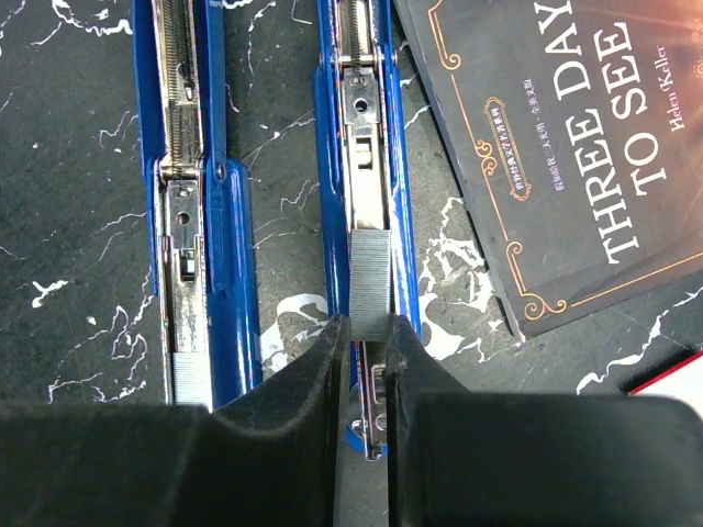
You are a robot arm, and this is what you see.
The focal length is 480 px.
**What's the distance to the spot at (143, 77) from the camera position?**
0.158 m

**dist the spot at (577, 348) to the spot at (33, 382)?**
0.218 m

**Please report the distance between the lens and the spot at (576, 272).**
0.178 m

